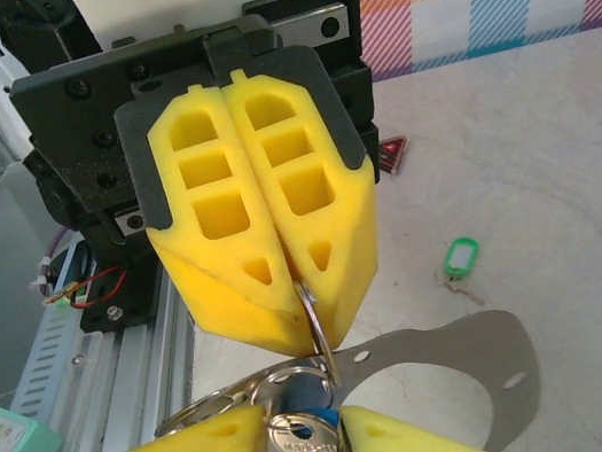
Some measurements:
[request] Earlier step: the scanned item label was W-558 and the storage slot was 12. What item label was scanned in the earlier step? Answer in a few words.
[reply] Label W-558
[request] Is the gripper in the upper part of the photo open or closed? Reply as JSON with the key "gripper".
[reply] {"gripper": "closed"}
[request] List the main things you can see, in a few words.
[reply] Robot grippers, metal ring, keys, key tag, checked cloth
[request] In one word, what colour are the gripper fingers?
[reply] Yellow
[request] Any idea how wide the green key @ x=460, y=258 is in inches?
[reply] Something like 1 inch.
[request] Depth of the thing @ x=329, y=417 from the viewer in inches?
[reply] About 4 inches from the camera.
